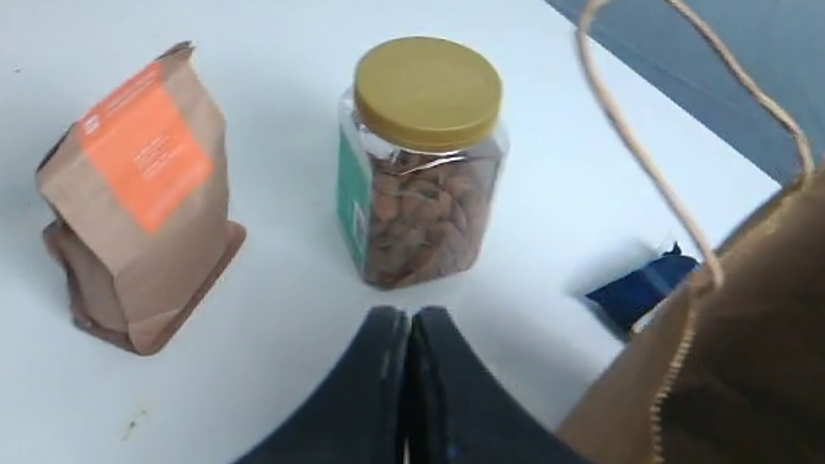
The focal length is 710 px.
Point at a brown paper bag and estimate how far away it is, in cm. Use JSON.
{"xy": [142, 236], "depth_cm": 42.1}
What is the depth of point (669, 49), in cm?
91.5
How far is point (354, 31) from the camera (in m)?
0.749
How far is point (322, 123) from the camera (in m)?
0.647
